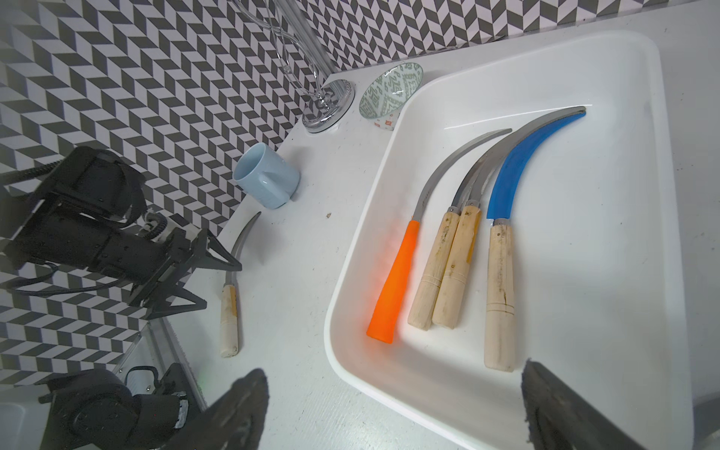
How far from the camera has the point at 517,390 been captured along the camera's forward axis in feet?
0.672

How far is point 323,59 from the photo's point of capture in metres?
0.703

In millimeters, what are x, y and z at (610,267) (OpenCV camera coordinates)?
(198, 26, 212)

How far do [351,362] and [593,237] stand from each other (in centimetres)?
24.2

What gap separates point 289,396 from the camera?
305 millimetres

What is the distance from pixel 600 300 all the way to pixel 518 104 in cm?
23.5

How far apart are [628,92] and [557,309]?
0.221m

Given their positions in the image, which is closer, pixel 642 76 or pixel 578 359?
pixel 578 359

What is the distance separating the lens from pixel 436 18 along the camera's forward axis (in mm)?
479

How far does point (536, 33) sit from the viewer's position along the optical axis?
0.402 m

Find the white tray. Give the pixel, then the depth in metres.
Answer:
(584, 273), 0.219 metres

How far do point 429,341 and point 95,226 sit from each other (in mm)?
396

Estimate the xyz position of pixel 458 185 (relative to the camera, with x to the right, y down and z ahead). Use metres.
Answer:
(0.107, -0.059, 0.328)

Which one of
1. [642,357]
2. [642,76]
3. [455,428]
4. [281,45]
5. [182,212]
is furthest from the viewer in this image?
[281,45]

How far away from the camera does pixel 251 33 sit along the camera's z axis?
1.919ft

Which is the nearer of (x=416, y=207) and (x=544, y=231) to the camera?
(x=544, y=231)

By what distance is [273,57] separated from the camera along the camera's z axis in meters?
0.632

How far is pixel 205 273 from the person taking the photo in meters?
0.525
